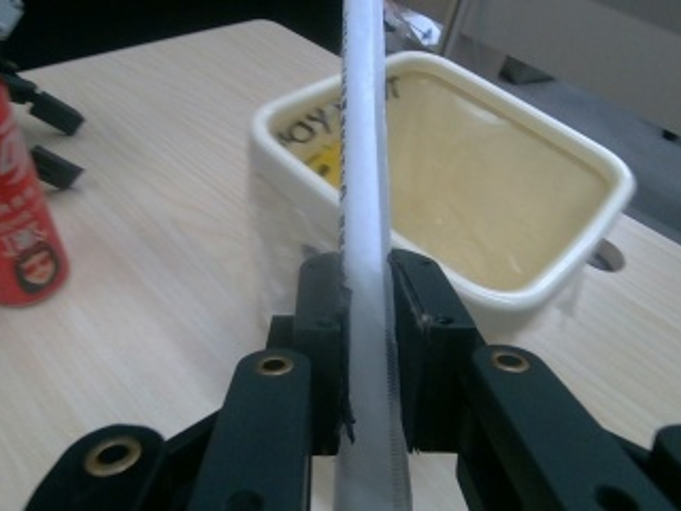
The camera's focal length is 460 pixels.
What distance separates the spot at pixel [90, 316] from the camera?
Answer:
Approx. 29.9 cm
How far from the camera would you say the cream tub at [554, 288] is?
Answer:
Approx. 18.2 cm
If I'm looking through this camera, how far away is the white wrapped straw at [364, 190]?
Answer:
Approx. 11.6 cm
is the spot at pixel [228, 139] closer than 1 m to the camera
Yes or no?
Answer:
Yes
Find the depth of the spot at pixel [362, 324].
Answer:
Approx. 9.1 cm
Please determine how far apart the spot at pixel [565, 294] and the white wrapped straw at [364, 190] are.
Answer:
Approx. 33.2 cm
